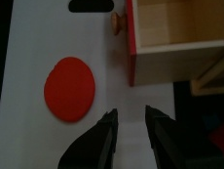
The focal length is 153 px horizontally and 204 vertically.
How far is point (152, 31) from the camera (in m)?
0.23
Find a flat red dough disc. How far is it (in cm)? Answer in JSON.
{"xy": [71, 90], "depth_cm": 20.7}
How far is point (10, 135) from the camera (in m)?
0.20
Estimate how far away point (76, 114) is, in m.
0.20
